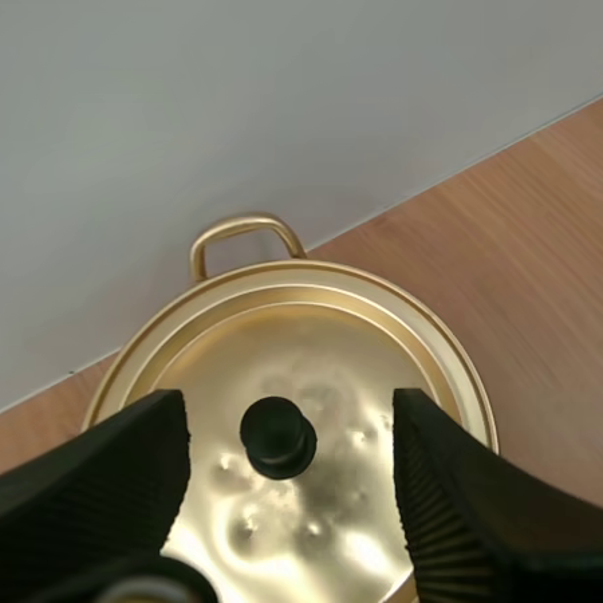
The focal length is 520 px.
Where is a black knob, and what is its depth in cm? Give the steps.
Position in the image: (278, 437)
Edges: (249, 461), (303, 417)
Apparent size = √((303 − 249)² + (461 − 417)²) = 70 px
Physical size ≈ 2.6 cm
Distance = focal length × physical size / apparent size = 520 × 2.6 / 70 = 19.3 cm
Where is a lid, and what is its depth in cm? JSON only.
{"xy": [323, 349], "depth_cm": 23.2}
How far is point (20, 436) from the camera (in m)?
0.296
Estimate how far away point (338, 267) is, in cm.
24.6
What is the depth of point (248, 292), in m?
0.243
